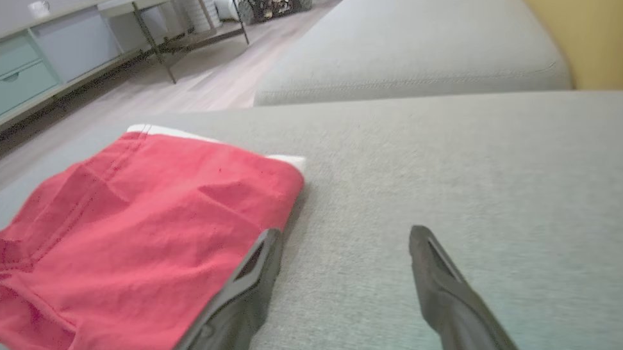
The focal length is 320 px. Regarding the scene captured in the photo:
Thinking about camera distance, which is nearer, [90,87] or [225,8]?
[90,87]

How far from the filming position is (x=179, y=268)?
170 millimetres

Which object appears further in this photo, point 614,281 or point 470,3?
point 470,3

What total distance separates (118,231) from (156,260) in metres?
0.029

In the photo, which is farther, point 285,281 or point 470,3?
point 470,3

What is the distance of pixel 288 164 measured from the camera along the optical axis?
22.9 centimetres

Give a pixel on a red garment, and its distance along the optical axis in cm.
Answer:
(123, 237), 17.9 cm

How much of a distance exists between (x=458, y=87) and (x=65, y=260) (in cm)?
50.8

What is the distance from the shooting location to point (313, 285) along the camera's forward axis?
17.9 centimetres

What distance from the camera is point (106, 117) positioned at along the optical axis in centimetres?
185.7

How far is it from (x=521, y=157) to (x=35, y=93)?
244.2cm

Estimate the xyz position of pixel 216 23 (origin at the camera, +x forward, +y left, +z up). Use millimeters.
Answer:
(3317, 904, 1451)

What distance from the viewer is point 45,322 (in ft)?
0.519

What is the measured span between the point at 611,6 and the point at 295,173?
48.9cm

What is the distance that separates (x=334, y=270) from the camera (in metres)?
0.183

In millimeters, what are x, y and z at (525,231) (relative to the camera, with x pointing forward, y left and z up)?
(170, -124, -32)

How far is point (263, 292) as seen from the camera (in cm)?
8.6

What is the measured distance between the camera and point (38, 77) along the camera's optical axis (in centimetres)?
193.1
